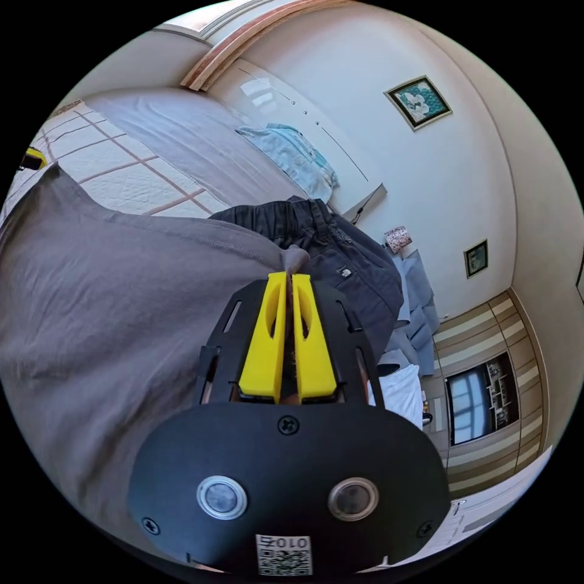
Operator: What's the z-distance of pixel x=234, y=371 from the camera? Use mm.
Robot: From the lens, pixel x=234, y=371 is about 64 millimeters away.
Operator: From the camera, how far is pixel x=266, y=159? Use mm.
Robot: In this image, the depth of pixel x=266, y=159 is roughly 824 millimeters.
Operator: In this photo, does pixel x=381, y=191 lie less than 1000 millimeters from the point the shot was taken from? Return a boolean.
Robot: false
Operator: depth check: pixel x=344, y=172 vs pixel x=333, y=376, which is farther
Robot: Comparing how far pixel x=344, y=172 and pixel x=333, y=376 are from the camera, the farther is pixel x=344, y=172.
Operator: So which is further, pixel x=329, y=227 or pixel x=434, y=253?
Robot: Of pixel x=329, y=227 and pixel x=434, y=253, the one sitting further away is pixel x=434, y=253.
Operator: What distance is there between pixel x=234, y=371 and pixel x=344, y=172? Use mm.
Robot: The distance of pixel x=234, y=371 from pixel x=344, y=172 is about 1691 millimeters.
